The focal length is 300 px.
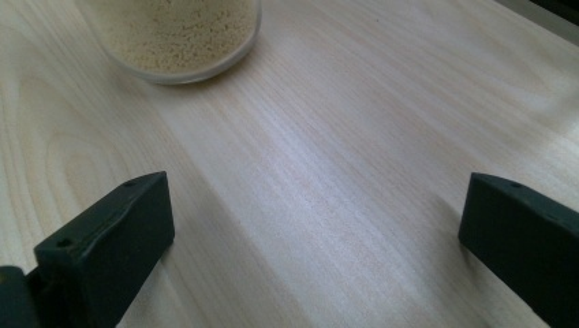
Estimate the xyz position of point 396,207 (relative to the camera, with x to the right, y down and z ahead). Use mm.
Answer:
(47, 19, 129)

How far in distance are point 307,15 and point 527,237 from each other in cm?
17.2

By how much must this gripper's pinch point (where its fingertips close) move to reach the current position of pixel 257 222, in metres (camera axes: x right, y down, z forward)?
(-0.022, 0.018, 0.015)

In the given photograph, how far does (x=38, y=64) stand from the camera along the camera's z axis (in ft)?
0.58

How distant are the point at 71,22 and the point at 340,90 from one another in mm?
182

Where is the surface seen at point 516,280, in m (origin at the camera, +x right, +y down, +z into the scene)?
(0.059, 0.030, 0.076)

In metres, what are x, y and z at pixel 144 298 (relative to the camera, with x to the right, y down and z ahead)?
(-0.044, 0.041, 0.090)

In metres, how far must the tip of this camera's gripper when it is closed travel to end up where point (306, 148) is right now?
0.04

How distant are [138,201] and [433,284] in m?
0.11

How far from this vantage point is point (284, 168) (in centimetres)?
13.9

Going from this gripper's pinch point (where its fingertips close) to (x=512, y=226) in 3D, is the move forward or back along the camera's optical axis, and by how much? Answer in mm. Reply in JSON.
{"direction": "back", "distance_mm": 37}

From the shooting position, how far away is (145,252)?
0.257 feet

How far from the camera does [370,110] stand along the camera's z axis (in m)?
0.16

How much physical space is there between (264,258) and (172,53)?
0.350 ft

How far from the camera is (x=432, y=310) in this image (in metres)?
0.11

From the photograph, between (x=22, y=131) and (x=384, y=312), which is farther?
(x=22, y=131)

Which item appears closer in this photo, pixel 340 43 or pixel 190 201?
pixel 190 201

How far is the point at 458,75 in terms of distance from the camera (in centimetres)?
16.6

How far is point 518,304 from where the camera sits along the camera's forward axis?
88 millimetres

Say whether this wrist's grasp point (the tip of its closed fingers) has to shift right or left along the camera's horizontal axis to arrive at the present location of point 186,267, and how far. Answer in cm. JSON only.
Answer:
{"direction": "left", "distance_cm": 4.7}

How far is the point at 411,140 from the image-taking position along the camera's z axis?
5.77 inches

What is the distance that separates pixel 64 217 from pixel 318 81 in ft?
0.46

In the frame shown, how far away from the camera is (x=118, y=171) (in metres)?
0.14

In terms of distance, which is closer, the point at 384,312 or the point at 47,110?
the point at 384,312

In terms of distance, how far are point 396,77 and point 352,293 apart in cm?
11.7
